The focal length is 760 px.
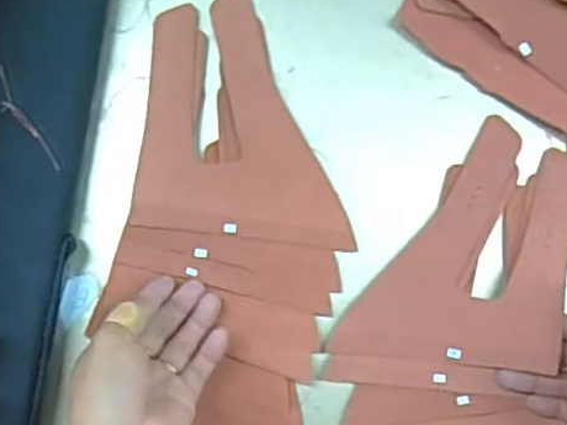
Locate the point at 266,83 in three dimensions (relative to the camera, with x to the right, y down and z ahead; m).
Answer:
(-0.012, -0.087, 0.533)

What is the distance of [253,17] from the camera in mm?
538

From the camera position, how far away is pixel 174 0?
543 mm

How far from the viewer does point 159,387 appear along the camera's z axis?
454mm

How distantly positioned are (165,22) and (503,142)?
0.794 feet

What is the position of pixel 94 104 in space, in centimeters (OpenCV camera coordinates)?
(-13.1, -7.3, 53.1)

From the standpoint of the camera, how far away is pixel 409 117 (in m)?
0.537

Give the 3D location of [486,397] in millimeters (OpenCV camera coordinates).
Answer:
(136, 125, 506)

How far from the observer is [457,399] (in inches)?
20.02

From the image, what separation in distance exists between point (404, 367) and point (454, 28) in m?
0.229

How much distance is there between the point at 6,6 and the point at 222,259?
21.8 centimetres

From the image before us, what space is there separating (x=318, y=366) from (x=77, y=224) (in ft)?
0.642

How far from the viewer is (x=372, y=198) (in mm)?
530

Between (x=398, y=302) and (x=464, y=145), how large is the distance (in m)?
0.114

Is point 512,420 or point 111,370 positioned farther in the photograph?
point 512,420

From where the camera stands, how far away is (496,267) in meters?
0.521

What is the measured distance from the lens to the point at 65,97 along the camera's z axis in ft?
1.681

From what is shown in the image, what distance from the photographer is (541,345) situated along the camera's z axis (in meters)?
0.492

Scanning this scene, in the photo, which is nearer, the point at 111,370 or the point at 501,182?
the point at 111,370

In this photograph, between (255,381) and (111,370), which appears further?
(255,381)

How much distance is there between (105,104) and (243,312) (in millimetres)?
174
